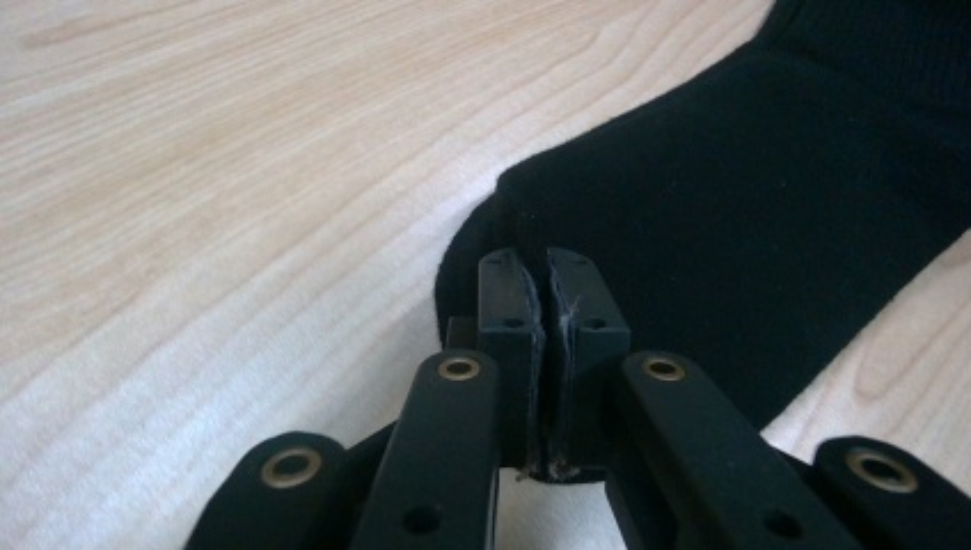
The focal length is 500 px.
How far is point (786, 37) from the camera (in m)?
0.182
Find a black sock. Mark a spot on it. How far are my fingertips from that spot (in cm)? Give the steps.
Where the fingertips would meet: at (528, 308), depth ≈ 11.4 cm
Black sock: at (763, 200), depth ≈ 13.8 cm
Ahead = object depth − fingertip depth = 13.8 − 11.4 = 2.4 cm
Right of the fingertips ≈ 6.8 cm
Down from the fingertips ≈ -2.8 cm
Straight-line distance = √(ahead² + right² + down²) = √(2.4² + 6.8² + (-2.8)²) = 7.7 cm
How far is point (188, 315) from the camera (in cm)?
11.2
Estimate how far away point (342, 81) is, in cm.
15.2
